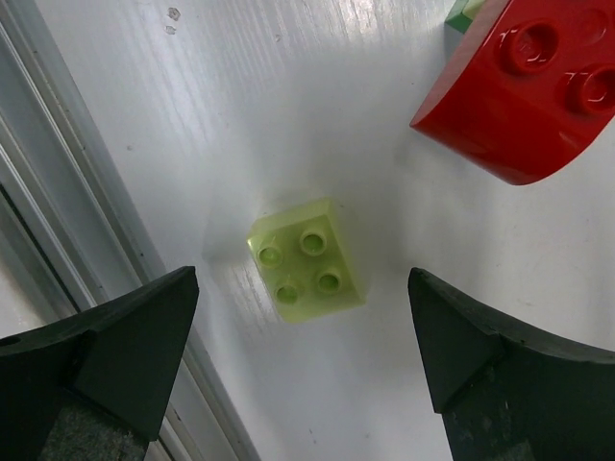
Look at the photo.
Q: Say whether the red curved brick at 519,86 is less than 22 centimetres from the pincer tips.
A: Yes
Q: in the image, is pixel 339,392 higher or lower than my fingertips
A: Lower
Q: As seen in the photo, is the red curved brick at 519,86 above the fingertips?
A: Yes
